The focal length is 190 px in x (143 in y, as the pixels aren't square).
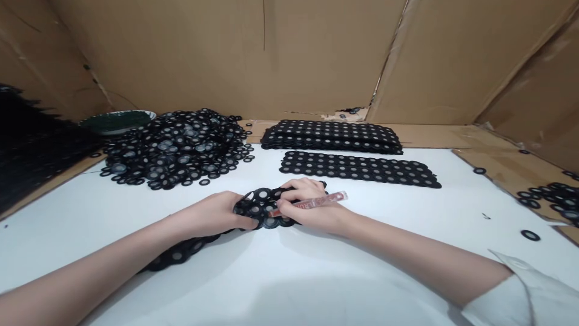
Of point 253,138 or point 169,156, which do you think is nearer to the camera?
point 169,156

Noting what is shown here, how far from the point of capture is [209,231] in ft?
0.698

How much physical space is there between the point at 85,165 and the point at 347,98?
0.740 metres

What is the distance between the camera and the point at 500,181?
36.4 centimetres

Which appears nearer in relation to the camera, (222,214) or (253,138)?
(222,214)

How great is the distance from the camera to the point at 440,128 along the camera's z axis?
0.576 meters

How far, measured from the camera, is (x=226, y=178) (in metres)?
0.374

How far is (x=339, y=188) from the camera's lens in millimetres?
350

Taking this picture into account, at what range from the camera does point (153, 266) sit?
22.9 cm

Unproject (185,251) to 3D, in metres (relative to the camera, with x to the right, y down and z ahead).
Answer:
(-0.122, 0.137, 0.234)

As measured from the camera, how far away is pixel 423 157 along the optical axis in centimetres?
43.6

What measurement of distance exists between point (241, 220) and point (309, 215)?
0.274ft

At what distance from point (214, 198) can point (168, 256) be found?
0.320 feet

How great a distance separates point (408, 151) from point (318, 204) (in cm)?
35.5

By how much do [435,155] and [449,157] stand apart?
0.030m

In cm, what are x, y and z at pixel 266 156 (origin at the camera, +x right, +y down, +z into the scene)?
(-5.2, -1.9, 43.5)

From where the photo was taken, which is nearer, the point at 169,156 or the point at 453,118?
the point at 169,156

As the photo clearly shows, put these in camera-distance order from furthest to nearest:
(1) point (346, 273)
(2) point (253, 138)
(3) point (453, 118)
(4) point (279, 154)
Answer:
1. (3) point (453, 118)
2. (2) point (253, 138)
3. (4) point (279, 154)
4. (1) point (346, 273)

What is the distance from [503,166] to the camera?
0.401 m

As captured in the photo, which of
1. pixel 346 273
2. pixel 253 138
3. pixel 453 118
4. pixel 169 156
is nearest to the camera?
pixel 346 273

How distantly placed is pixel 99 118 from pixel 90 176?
0.294 meters

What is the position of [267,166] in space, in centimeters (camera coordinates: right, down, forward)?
(-4.6, 0.8, 40.7)

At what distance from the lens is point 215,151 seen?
0.412 meters
